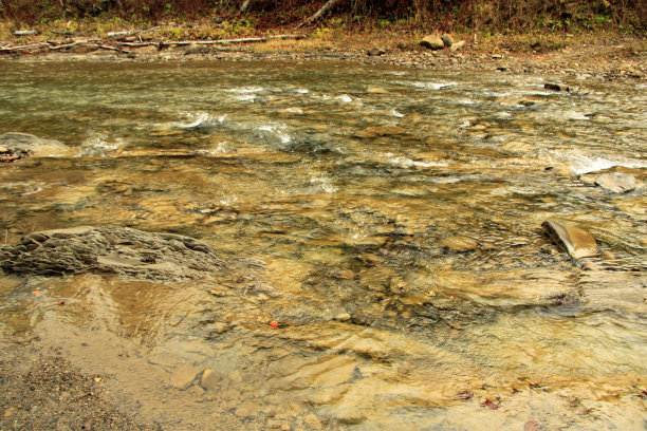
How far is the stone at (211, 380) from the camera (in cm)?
190.1
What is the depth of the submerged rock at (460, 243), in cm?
319.5
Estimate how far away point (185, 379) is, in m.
1.904
